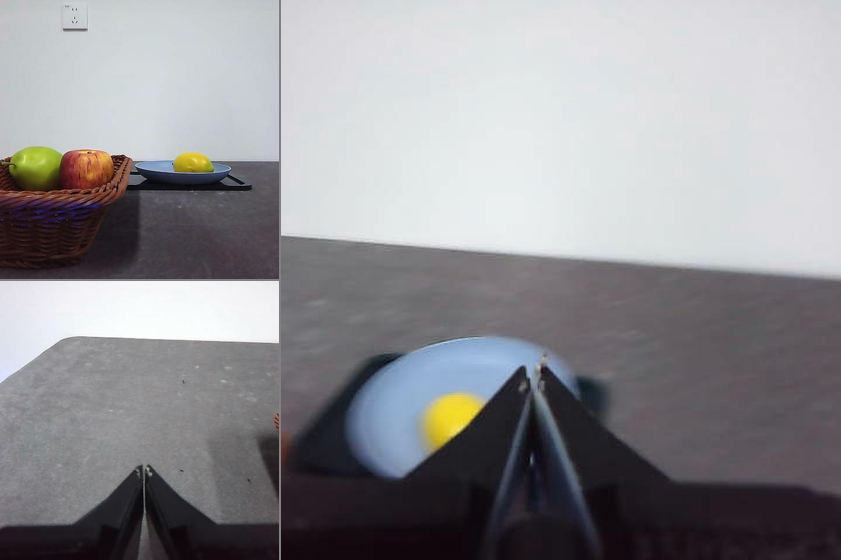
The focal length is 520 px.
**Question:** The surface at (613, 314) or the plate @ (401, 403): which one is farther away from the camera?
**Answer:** the surface at (613, 314)

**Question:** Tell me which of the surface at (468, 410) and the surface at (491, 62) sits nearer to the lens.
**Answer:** the surface at (468, 410)

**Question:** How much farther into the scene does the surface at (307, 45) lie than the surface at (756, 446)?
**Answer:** ~0.276 m

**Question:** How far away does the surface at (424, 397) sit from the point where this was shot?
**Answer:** ~0.523 m

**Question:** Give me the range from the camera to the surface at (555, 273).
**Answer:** ~0.784 m

